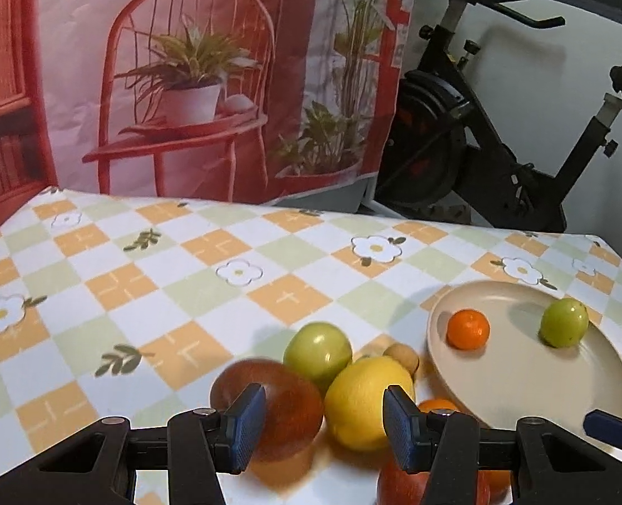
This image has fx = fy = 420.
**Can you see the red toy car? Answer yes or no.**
no

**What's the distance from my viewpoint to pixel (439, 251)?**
Looks like 470 mm.

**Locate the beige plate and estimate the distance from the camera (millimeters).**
(603, 393), 282 mm

